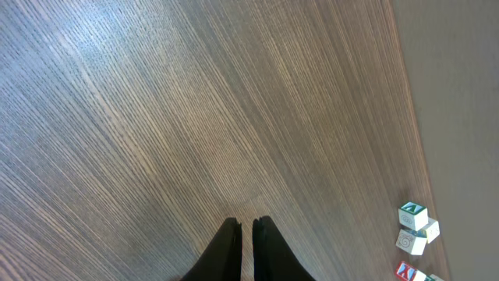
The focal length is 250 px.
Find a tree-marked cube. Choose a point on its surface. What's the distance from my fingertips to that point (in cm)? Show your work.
Where the fingertips would meet: at (247, 230), depth ≈ 9.5 cm
Tree-marked cube: at (413, 211), depth ≈ 40.1 cm
Ahead = object depth - fingertip depth = 40.1 - 9.5 = 30.6 cm
Right of the fingertips ≈ 26.2 cm
Down from the fingertips ≈ 7.9 cm
Total distance = √(ahead² + right² + down²) = √(30.6² + 26.2² + 7.9²) = 41.1 cm
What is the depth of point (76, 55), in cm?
21.1
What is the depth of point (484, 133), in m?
0.332
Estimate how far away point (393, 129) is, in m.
0.383
